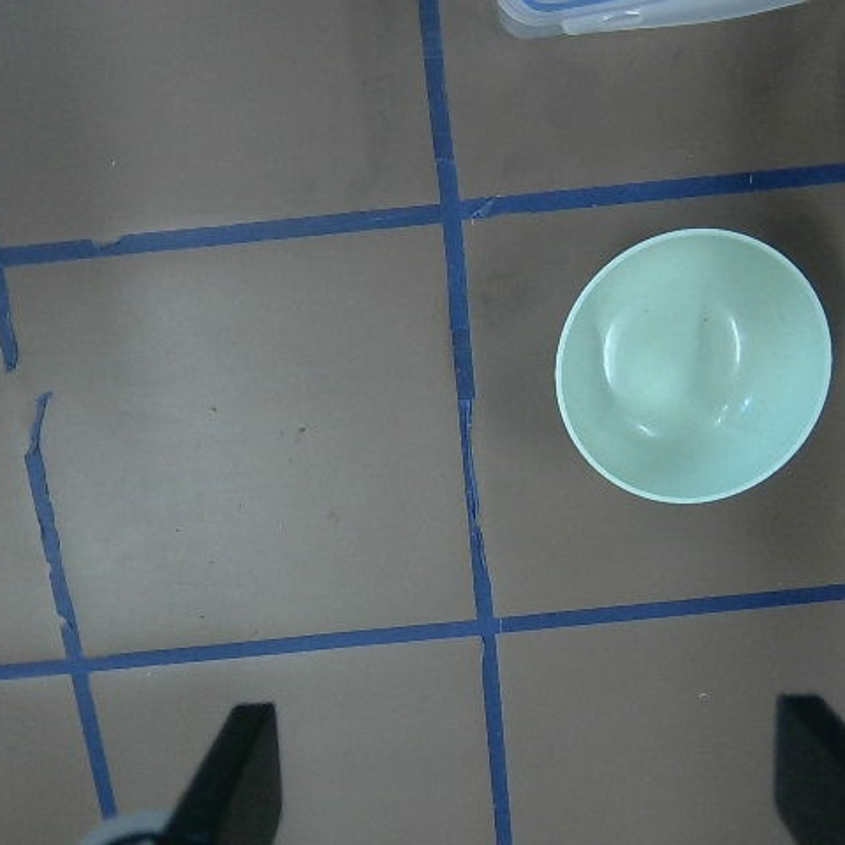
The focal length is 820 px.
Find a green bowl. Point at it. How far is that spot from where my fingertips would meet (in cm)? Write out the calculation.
Where the fingertips would meet: at (521, 717), depth ≈ 16.0 cm
Green bowl: at (694, 360), depth ≈ 45.2 cm
Forward = object depth − fingertip depth = 45.2 − 16.0 = 29.2 cm
Right of the fingertips ≈ 11.7 cm
Down from the fingertips ≈ -9.2 cm
Distance = √(forward² + right² + down²) = √(29.2² + 11.7² + (-9.2)²) = 32.8 cm
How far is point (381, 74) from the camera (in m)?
0.421
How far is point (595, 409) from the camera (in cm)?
44.2
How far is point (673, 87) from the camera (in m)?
0.424
